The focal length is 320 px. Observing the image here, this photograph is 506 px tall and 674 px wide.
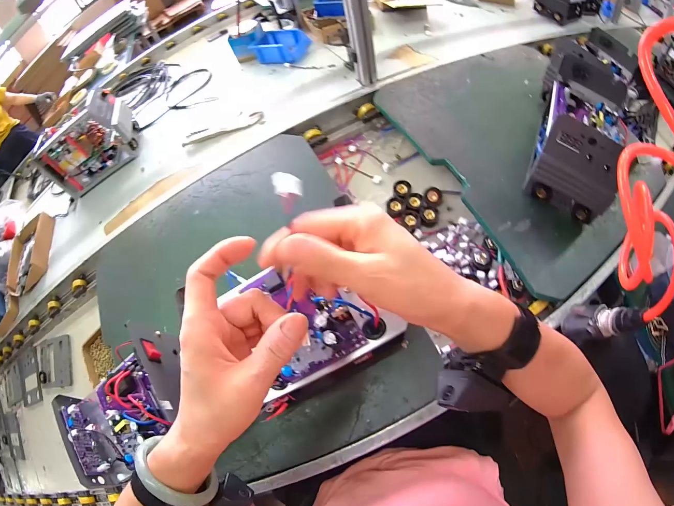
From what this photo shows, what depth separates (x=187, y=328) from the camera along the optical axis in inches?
6.79

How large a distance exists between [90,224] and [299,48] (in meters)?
0.776

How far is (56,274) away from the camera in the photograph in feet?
2.123

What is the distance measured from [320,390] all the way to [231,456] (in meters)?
0.203

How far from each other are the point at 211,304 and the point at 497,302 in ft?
0.624

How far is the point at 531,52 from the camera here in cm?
70.7

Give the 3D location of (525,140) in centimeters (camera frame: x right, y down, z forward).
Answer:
(39.8, -23.5, 55.4)

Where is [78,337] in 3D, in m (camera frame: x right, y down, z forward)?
(-0.731, 0.243, 0.654)

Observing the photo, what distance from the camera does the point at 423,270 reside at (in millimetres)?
183

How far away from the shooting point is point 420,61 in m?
0.699

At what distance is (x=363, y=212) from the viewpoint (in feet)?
0.640

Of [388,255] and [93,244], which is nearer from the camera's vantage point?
[388,255]

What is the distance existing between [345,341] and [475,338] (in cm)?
15.3

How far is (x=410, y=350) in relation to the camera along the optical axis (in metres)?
0.443

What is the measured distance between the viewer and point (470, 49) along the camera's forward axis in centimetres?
71.2

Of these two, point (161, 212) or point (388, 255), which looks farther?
point (161, 212)

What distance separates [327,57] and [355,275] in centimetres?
79.9

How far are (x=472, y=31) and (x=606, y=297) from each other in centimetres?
85.0

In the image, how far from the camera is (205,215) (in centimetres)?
60.0

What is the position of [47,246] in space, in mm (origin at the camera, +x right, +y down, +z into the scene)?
(-873, -18, 658)
